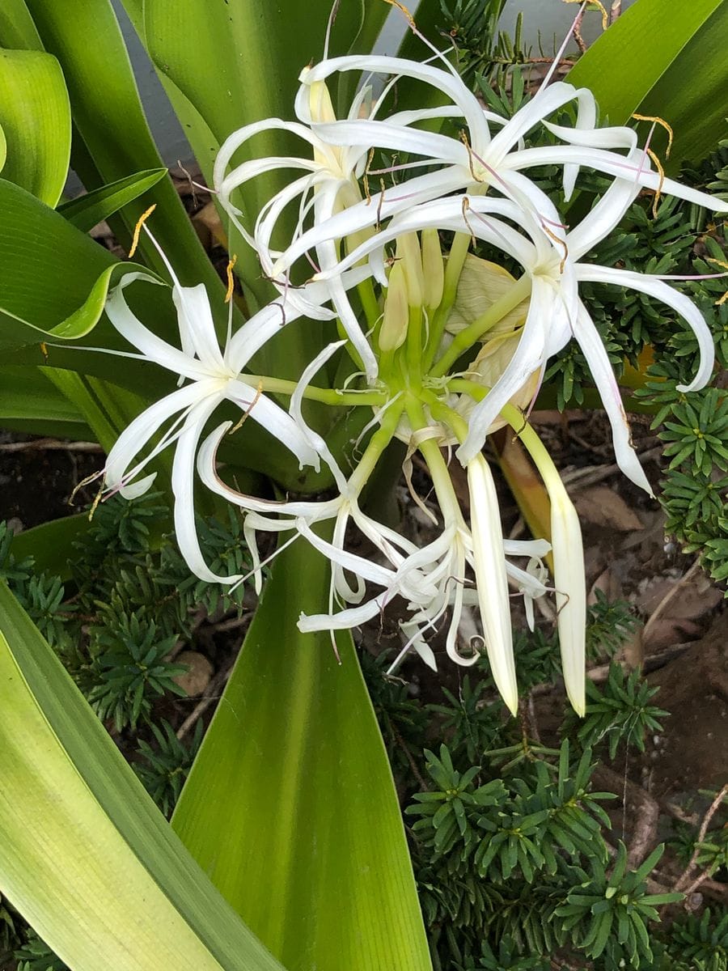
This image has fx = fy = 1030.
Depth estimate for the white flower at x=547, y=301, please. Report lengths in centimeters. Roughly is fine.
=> 40
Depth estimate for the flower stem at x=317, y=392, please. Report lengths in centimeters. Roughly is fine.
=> 47
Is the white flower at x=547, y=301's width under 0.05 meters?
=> No.
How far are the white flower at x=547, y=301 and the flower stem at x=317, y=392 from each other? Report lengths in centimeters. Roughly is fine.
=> 12
